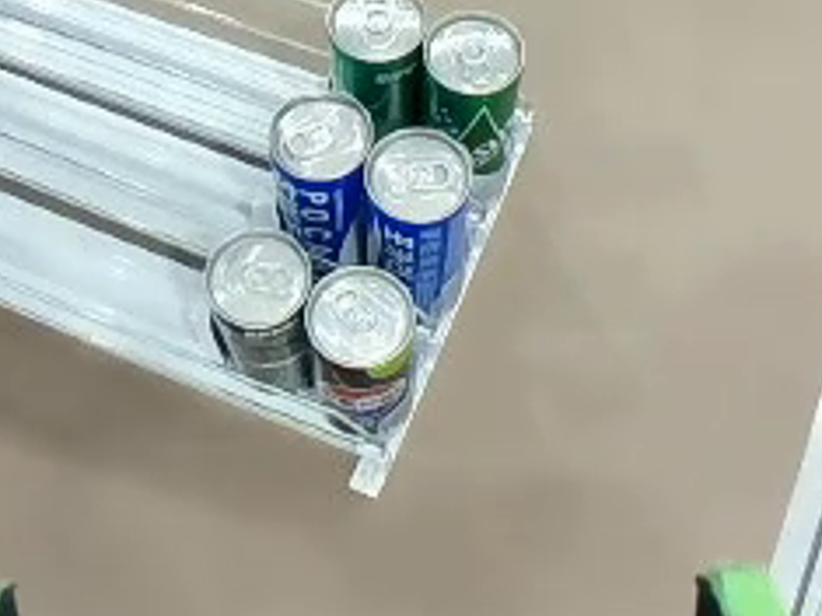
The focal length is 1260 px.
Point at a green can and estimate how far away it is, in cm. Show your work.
Pixel: (477, 57)
Endpoints: (428, 96), (519, 96)
Apparent size = 519 - 428 = 91 px
Real size ~ 4.6 cm
Distance = focal length * real size / apparent size = 1260 * 4.6 / 91 = 63.7 cm
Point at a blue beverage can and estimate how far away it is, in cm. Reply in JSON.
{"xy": [323, 134], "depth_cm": 61.3}
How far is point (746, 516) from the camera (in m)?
0.666
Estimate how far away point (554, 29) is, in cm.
80.9
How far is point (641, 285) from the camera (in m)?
0.729
